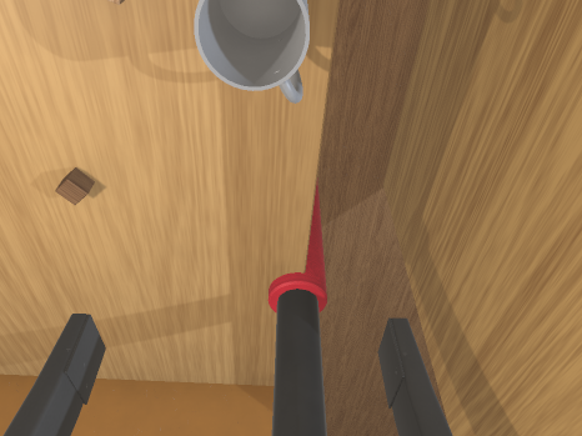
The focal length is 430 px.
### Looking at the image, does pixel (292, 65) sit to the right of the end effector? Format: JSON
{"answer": true}

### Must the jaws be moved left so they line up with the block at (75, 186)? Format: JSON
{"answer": true}

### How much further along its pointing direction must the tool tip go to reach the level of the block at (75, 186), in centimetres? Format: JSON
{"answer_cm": 32.7}

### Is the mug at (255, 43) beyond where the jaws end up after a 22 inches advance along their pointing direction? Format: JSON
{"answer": false}

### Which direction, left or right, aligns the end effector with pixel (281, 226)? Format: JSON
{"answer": "right"}

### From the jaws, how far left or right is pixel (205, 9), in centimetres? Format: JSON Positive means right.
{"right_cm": -4.3}

